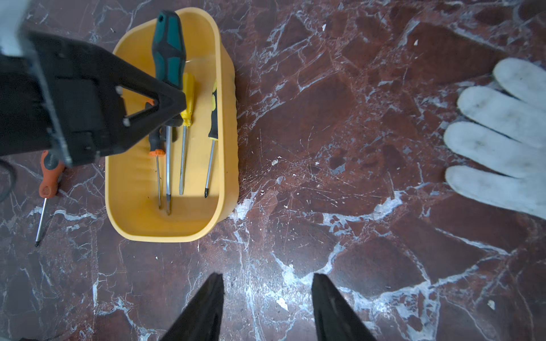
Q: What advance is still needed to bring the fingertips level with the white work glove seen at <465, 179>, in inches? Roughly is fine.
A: That'd be 4 in.
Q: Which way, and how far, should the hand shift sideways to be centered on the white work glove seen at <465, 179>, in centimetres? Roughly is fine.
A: Around 19 cm to the right.
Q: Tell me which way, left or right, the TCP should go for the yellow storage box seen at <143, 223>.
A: Left, judging by the image.
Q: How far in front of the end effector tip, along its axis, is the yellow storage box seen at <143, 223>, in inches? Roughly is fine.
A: 5 in ahead.
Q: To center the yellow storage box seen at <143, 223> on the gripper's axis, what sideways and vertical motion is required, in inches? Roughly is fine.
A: Move the gripper 6 in to the left and 3 in down.
